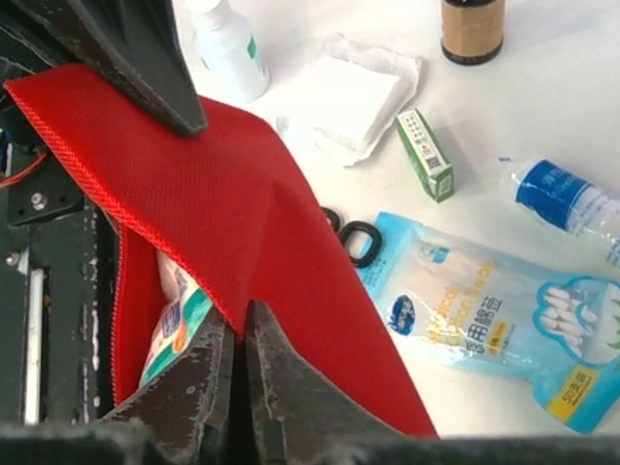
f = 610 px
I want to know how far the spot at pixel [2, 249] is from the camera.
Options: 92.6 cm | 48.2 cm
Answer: 48.2 cm
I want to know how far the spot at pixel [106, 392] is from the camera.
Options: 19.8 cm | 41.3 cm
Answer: 41.3 cm
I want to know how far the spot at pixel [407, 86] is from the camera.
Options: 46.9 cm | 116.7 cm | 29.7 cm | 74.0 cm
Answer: 46.9 cm
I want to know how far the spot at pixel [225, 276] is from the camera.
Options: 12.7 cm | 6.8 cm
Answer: 12.7 cm
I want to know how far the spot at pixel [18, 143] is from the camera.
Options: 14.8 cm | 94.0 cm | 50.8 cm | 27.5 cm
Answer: 50.8 cm
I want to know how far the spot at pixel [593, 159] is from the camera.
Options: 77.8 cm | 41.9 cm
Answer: 41.9 cm
